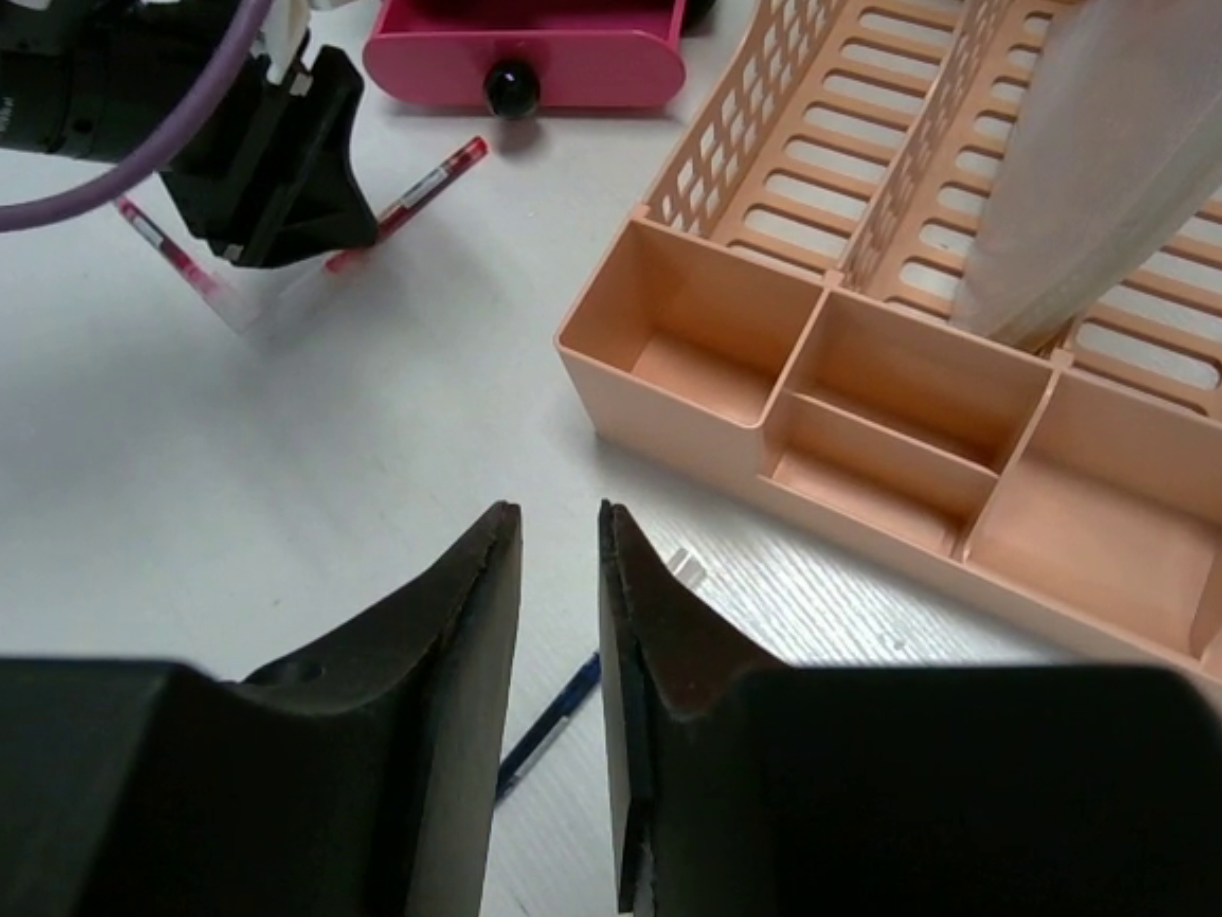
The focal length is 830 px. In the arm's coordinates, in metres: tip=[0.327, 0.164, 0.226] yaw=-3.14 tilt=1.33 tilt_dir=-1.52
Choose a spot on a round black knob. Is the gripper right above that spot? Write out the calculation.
Round black knob: pixel (511, 85)
Going straight down, the gripper lands at: (664, 692)
Gap right in the image ≈ -0.068 m
Gap up in the image ≈ 0.294 m
Image right, in the arm's axes = (cos(yaw), sin(yaw)) = (cos(-3.14), sin(-3.14)) = (-1.000, -0.002)
Image up, in the arm's axes = (-sin(yaw), cos(yaw)) = (0.002, -1.000)
Move = gap right * image right + gap up * image up = -0.068 * (-1.000, -0.002) + 0.294 * (0.002, -1.000) = (0.069, -0.294) m
Target = tip + move = (0.327, 0.164) + (0.069, -0.294) = (0.396, -0.130) m
Length of the move = sqrt(0.069^2 + (-0.294)^2) = 0.302 m
Lined up (within 0.02 m)? 0.302 >= 0.02, so no
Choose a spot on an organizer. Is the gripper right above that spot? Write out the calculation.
Organizer: pixel (759, 339)
Going straight down, the gripper lands at: (664, 692)
Gap right in the image ≈ 0.047 m
Gap up in the image ≈ 0.140 m
Image right, in the arm's axes = (cos(yaw), sin(yaw)) = (cos(-3.14), sin(-3.14)) = (-1.000, -0.002)
Image up, in the arm's axes = (-sin(yaw), cos(yaw)) = (0.002, -1.000)
Move = gap right * image right + gap up * image up = 0.047 * (-1.000, -0.002) + 0.140 * (0.002, -1.000) = (-0.047, -0.140) m
Target = tip + move = (0.327, 0.164) + (-0.047, -0.140) = (0.280, 0.024) m
Length of the move = sqrt((-0.047)^2 + (-0.140)^2) = 0.148 m
Lined up (within 0.02 m)? 0.148 >= 0.02, so no
